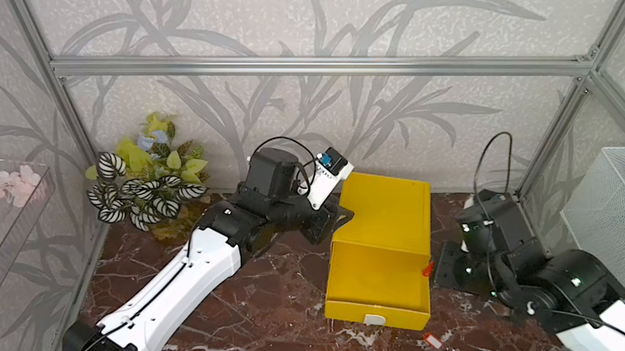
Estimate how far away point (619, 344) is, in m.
0.412
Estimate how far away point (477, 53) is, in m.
0.966
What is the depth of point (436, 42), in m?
0.948
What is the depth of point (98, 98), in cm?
103.7
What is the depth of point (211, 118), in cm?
108.8
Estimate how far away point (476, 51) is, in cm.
96.3
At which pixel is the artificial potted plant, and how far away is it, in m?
(153, 183), 0.874 m
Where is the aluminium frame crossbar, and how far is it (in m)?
(62, 68), 0.952 m
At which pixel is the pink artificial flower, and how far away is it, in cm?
(19, 187), 78.2 cm
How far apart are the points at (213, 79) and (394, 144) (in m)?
0.494
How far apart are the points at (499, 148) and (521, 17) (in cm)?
35.5
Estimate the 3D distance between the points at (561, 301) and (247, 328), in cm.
67.2
